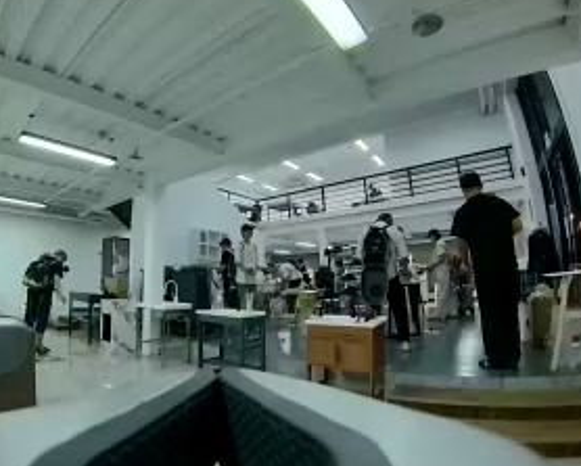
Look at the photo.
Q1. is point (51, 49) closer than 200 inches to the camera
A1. Yep.

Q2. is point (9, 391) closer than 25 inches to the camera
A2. Nope.

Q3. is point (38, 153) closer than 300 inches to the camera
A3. Yep.

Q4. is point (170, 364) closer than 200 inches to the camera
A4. Yep.

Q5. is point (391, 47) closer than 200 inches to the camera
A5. Yep.

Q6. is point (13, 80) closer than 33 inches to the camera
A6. Nope.

